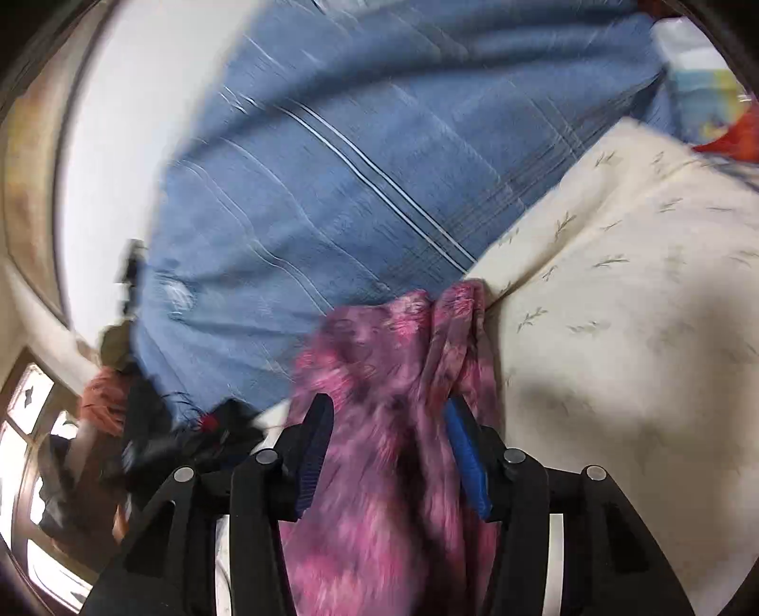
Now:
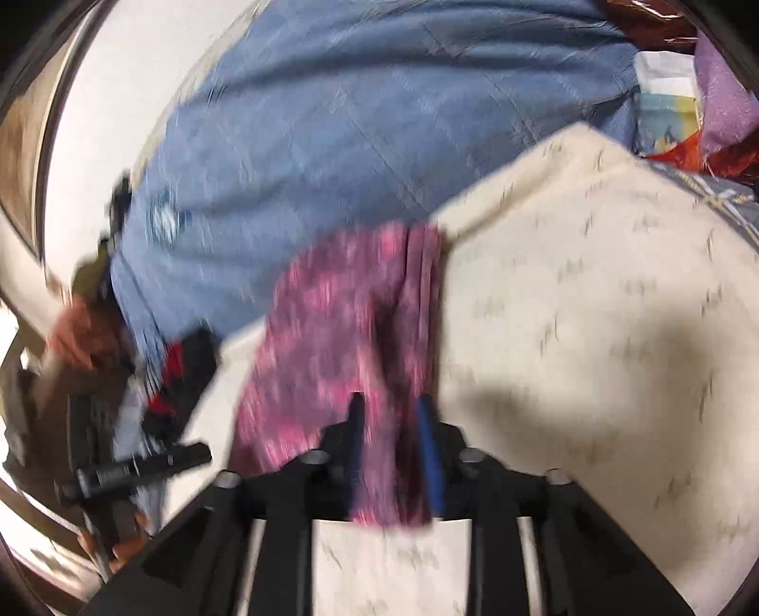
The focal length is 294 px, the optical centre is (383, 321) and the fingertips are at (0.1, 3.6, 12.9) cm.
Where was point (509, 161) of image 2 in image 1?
[556, 184]
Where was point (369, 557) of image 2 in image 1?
out of view
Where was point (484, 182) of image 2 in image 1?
[531, 216]
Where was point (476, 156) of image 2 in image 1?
[515, 182]
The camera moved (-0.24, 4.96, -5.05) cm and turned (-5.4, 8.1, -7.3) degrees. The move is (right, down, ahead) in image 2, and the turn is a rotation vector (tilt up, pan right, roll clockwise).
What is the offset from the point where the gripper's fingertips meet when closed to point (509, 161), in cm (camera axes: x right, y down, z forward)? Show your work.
In image 1: (556, 184)
Lens distortion: too large to triangulate
Estimated depth ≈ 25.1 cm
Right of the camera ≈ 13.0 cm
Down from the camera ≈ -16.5 cm
Offset = (right, down, depth) - fingertips = (13.0, -16.5, 25.1) - (0.1, 3.6, 12.9) = (12.9, -20.1, 12.2) cm
Between the fingers? no
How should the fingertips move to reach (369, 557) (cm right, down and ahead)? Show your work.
In image 1: out of view, so can't triangulate
Estimated depth ≈ 13.3 cm
Right of the camera ≈ -0.8 cm
Down from the camera ≈ 14.1 cm
Offset = (right, down, depth) - fingertips = (-0.8, 14.1, 13.3) - (0.1, 3.6, 12.9) = (-0.9, 10.5, 0.4) cm
Between the fingers? no
